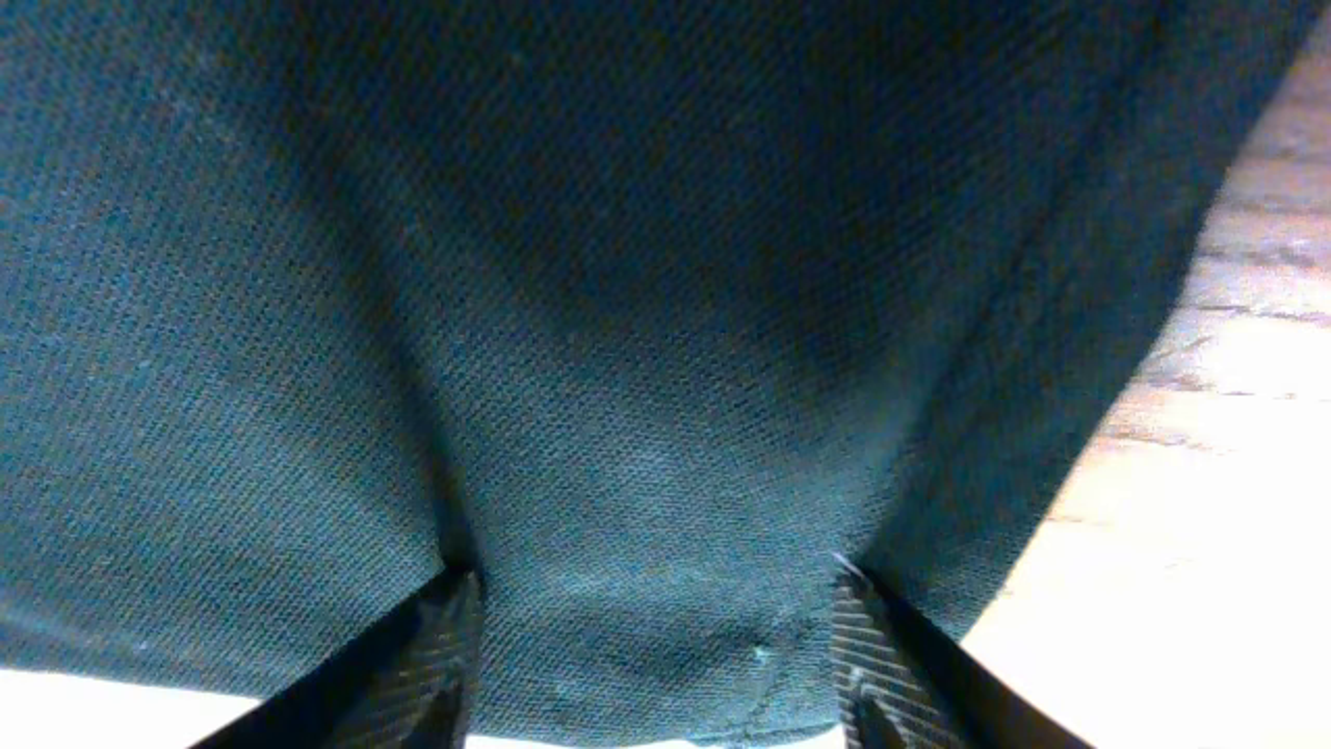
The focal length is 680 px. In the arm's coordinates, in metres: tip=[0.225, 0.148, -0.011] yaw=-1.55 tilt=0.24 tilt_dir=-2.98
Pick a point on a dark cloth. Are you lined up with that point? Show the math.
Dark cloth: pixel (687, 277)
Spot straight below the gripper: (657, 611)
Gap right in the image ≈ 0.003 m
Gap up in the image ≈ 0.052 m
Image right, in the arm's axes = (cos(yaw), sin(yaw)) = (cos(-1.55), sin(-1.55)) = (0.021, -1.000)
Image up, in the arm's axes = (-sin(yaw), cos(yaw)) = (1.000, 0.021)
Move = gap right × image right + gap up × image up = 0.003 × (0.021, -1.000) + 0.052 × (1.000, 0.021) = (0.052, -0.002) m
Target = tip + move = (0.225, 0.148) + (0.052, -0.002) = (0.277, 0.146) m
Distance to move = √(0.052² + (-0.002)²) = 0.052 m
Lined up (within 0.02 m)? 0.052 ≥ 0.02, so no
